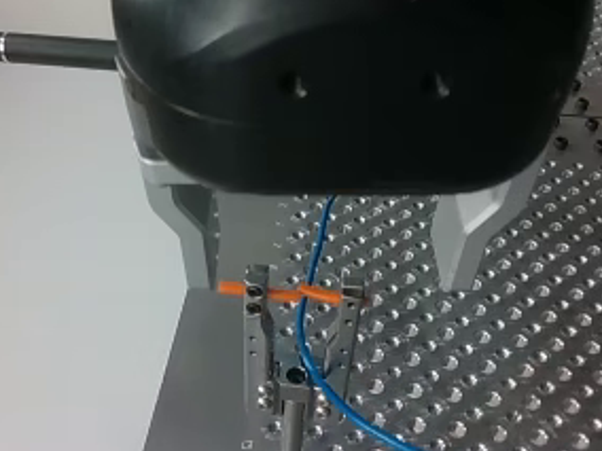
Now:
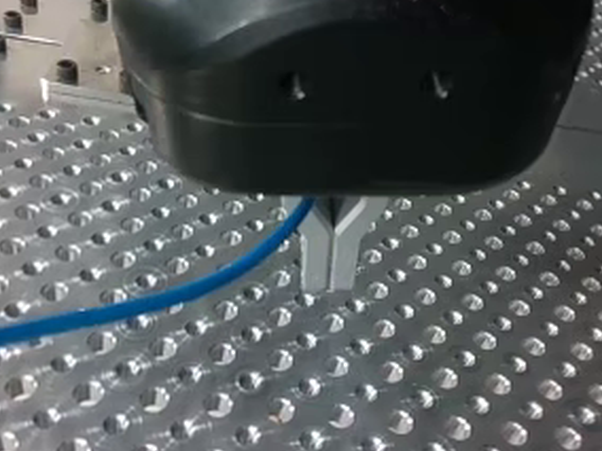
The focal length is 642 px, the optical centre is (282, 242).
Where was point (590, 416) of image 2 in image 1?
out of view
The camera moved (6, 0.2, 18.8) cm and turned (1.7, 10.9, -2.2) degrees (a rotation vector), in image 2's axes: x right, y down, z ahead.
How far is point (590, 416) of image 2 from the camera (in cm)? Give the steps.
Match in image 1: out of view, so can't triangulate
Depth ≈ 23.2 cm
